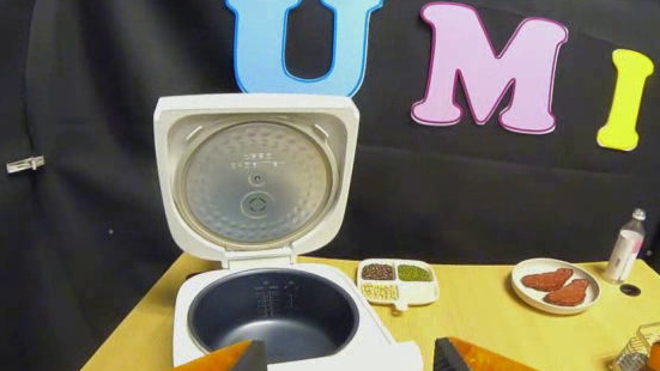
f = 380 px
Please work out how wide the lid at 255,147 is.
About 9.3 in.
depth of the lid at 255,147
About 17.0 in.
